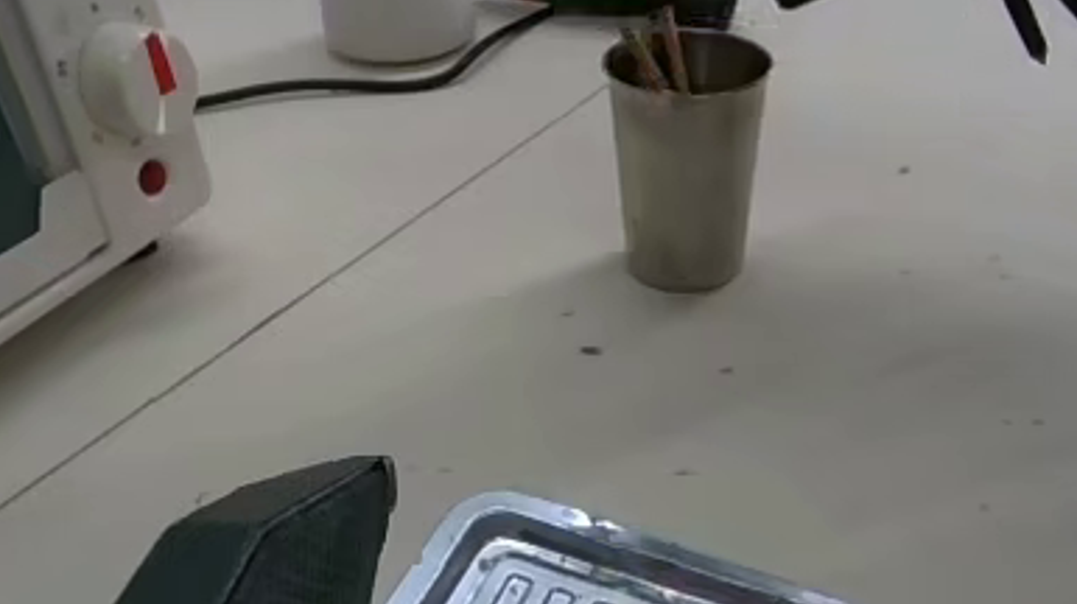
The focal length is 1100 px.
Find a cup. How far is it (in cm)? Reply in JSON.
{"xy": [686, 149], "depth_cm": 38.0}
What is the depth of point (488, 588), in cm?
30.6
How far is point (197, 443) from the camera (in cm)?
36.5
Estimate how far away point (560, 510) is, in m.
0.323
